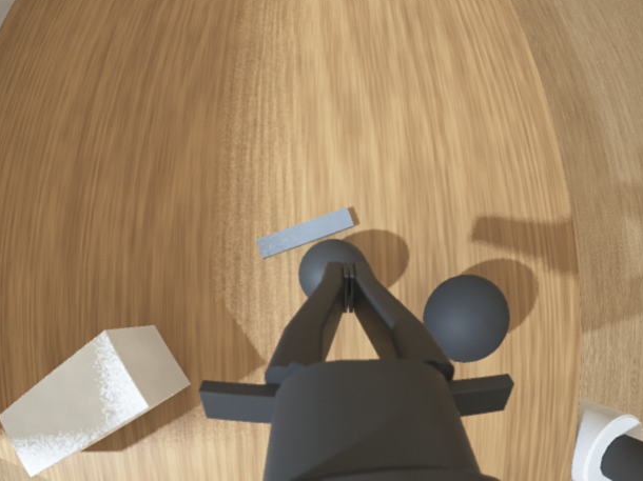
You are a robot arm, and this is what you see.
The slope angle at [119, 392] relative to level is 0°.
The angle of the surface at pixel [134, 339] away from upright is 0°.
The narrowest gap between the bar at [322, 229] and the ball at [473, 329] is 8 cm.
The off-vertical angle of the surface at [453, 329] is 52°.
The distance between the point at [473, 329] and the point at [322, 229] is 14 cm.
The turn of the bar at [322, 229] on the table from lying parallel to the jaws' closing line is 20°.
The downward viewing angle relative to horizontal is 80°.
